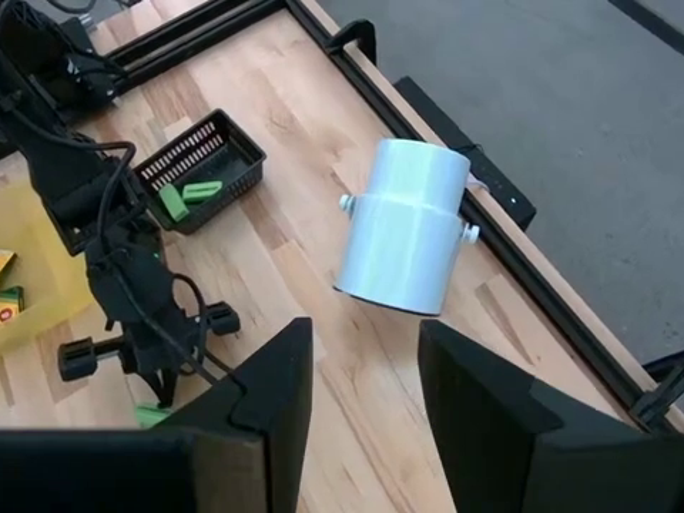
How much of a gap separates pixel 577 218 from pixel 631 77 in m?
0.638

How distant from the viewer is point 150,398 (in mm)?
521

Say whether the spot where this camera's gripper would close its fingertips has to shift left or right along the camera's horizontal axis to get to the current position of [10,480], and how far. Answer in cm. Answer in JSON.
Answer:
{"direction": "left", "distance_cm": 3.1}

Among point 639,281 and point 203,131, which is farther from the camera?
point 639,281

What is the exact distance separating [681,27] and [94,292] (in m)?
2.222

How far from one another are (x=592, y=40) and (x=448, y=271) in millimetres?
1828

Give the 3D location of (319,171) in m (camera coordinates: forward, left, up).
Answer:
(0.623, 0.031, 0.114)

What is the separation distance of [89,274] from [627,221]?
5.166 feet

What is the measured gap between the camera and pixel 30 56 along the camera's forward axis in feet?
1.939

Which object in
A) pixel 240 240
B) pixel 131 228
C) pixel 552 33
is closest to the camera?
pixel 131 228

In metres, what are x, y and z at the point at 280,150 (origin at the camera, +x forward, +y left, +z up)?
(0.643, 0.087, 0.148)

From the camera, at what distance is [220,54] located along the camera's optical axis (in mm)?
727

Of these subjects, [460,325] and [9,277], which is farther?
[9,277]

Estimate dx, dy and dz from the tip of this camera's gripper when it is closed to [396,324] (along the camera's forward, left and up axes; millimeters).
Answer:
(423, -56, -59)

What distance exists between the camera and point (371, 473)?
0.473 meters

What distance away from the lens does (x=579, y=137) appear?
163.1cm

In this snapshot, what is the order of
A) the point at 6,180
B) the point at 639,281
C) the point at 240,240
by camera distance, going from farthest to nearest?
the point at 639,281 → the point at 6,180 → the point at 240,240

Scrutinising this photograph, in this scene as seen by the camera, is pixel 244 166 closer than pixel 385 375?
No

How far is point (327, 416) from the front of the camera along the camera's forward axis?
49.8cm

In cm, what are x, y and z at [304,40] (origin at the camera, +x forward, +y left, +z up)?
(72.2, 6.0, 33.9)

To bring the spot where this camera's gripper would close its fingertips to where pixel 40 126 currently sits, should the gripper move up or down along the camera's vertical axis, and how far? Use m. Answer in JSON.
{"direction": "up", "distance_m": 0.130}

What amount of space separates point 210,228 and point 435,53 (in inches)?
61.24

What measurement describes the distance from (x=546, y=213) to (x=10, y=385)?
58.46 inches

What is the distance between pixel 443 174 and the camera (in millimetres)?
411

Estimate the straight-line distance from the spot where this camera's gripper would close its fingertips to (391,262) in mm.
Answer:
302

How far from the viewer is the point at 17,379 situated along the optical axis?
0.542 metres

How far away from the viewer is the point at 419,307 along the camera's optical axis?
0.411 metres
